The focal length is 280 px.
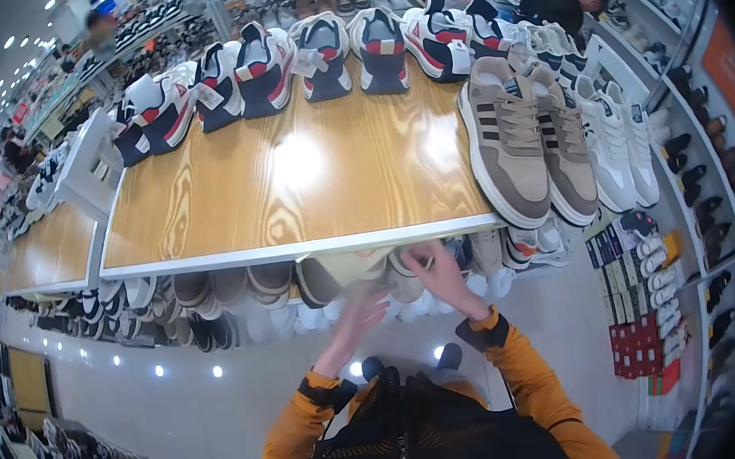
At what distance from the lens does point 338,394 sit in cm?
43.2

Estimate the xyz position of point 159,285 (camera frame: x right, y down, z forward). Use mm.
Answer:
(-605, 169, 634)

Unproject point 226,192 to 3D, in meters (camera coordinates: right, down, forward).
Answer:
(-0.223, -0.058, 0.396)

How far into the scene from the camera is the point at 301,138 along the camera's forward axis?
1.410 feet

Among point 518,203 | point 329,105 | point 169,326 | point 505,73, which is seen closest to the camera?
point 518,203

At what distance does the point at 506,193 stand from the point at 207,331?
1.198m

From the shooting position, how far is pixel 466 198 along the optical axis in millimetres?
371

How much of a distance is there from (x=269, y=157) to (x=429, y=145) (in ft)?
0.832

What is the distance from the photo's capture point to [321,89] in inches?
17.19

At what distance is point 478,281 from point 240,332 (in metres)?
1.021

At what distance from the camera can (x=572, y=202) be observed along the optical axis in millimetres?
321

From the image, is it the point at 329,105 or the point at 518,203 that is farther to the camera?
the point at 329,105

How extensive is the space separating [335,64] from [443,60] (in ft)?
0.637

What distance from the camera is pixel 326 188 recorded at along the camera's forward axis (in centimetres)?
39.2

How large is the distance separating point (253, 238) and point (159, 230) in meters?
0.199

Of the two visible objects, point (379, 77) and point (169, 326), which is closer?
point (379, 77)

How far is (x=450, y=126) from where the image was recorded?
42.7cm

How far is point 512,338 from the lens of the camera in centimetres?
37.3

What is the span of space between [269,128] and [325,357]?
1.327 ft

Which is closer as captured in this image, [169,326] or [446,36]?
[446,36]

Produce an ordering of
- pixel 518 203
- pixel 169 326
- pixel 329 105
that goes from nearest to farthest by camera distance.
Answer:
pixel 518 203 < pixel 329 105 < pixel 169 326

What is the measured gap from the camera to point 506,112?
318 millimetres

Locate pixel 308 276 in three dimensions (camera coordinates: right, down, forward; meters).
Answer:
(-0.135, 0.109, 0.622)
